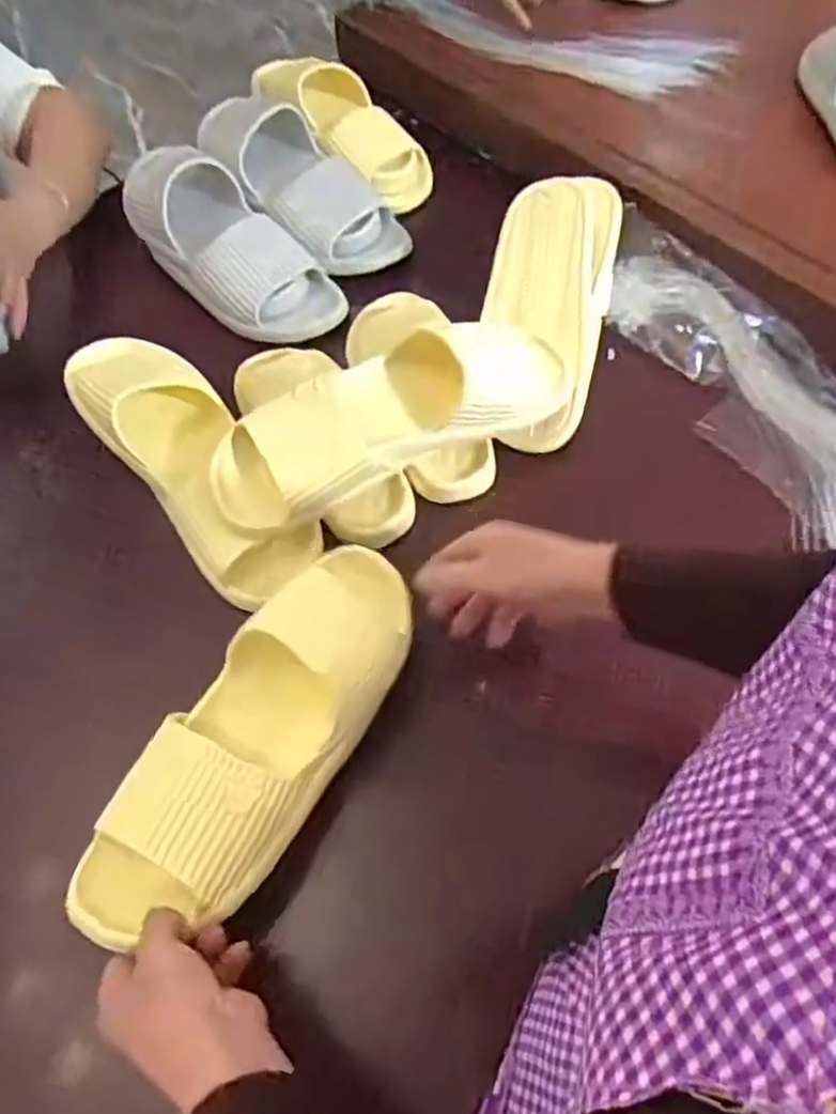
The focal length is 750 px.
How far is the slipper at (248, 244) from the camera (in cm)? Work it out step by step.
Edge pixels: (138, 159), (315, 339)
Actual size parallel to the image plane ≈ 26.6 cm
Size in the image = sqrt((315 - 138)^2 + (339 - 159)^2) = 252 px
Depth = focal length * actual size / size in the image = 750 * 26.6 / 252 = 79.2 cm
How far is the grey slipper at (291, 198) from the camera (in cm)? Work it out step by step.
Edge pixels: (221, 102), (385, 269)
Actual size parallel to the image plane ≈ 26.3 cm
Size in the image = sqrt((385 - 221)^2 + (269 - 102)^2) = 234 px
Depth = focal length * actual size / size in the image = 750 * 26.3 / 234 = 84.3 cm
